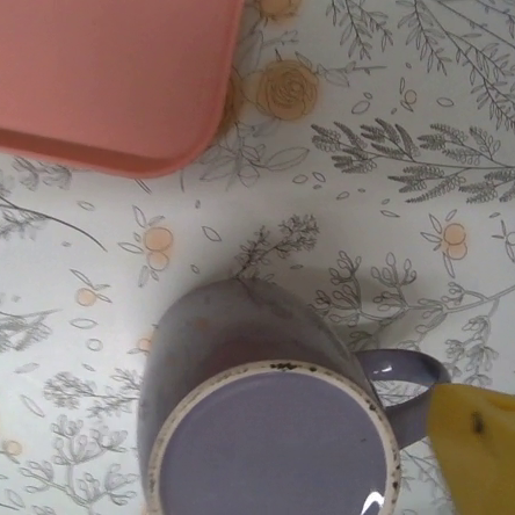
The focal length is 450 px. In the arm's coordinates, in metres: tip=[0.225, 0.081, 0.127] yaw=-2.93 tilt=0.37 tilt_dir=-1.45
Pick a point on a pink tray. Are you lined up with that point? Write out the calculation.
Pink tray: pixel (86, 62)
Where the gripper would land: (200, 328)
Error right in the picture ≈ -0.045 m
Error up in the picture ≈ 0.105 m
Picture right, in the arm's axes = (cos(yaw), sin(yaw)) = (cos(-2.93), sin(-2.93)) = (-0.978, -0.210)
Picture up, in the arm's axes = (-sin(yaw), cos(yaw)) = (0.210, -0.978)
Move = error right × picture right + error up × picture up = -0.045 × (-0.978, -0.210) + 0.105 × (0.210, -0.978) = (0.066, -0.093) m
Goal = tip + move = (0.225, 0.081) + (0.066, -0.093) = (0.291, -0.012) m
Distance to move = √(0.066² + (-0.093)²) = 0.114 m
Lined up (within 0.02 m)? 0.114 ≥ 0.02, so no
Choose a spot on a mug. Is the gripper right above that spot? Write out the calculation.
Mug: pixel (263, 419)
Where the gripper would land: (200, 328)
Error right in the picture ≈ 0.017 m
Error up in the picture ≈ -0.018 m
Picture right, in the arm's axes = (cos(yaw), sin(yaw)) = (cos(-2.93), sin(-2.93)) = (-0.978, -0.210)
Picture up, in the arm's axes = (-sin(yaw), cos(yaw)) = (0.210, -0.978)
Move = error right × picture right + error up × picture up = 0.017 × (-0.978, -0.210) + (-0.018) × (0.210, -0.978) = (-0.020, 0.014) m
Goal = tip + move = (0.225, 0.081) + (-0.020, 0.014) = (0.205, 0.095) m
Distance to move = √((-0.020)² + 0.014²) = 0.024 m
Lined up (within 0.02 m)? 0.024 ≥ 0.02, so no
